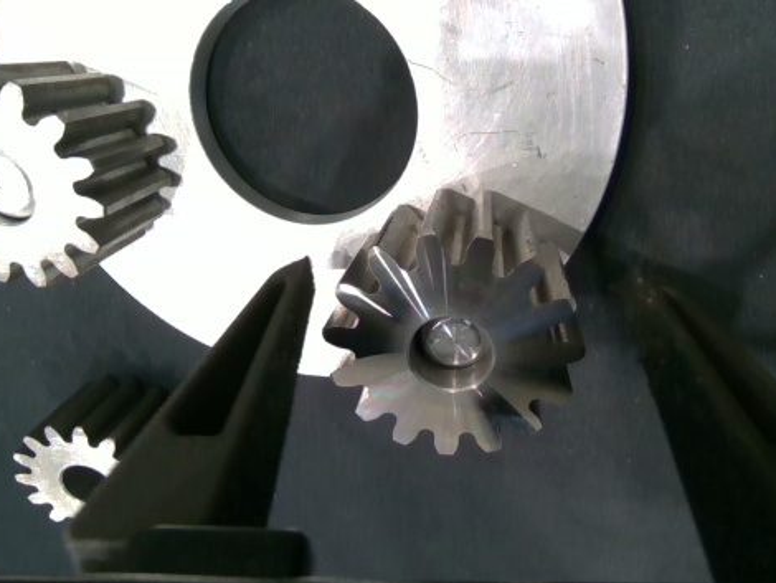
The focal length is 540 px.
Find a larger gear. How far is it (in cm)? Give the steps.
Pixel: (38, 179)
Edge pixels: (36, 65), (36, 284)
Size in pixels = 284 - 65 = 219 px
Actual size ≈ 4.4 cm
Distance from the camera = focal length · actual size / size in pixels = 540 · 4.4 / 219 = 10.8 cm
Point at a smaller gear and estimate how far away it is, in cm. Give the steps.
Pixel: (104, 415)
Edge pixels: (30, 499), (129, 380)
Size in pixels = √((129 - 30)² + (499 - 380)²) = 155 px
Actual size ≈ 4.4 cm
Distance from the camera = focal length · actual size / size in pixels = 540 · 4.4 / 155 = 15.3 cm
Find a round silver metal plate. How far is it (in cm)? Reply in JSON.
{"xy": [515, 60], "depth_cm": 10.8}
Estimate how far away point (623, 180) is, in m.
0.13
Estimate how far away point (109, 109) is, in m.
0.11
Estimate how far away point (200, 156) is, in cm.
12.1
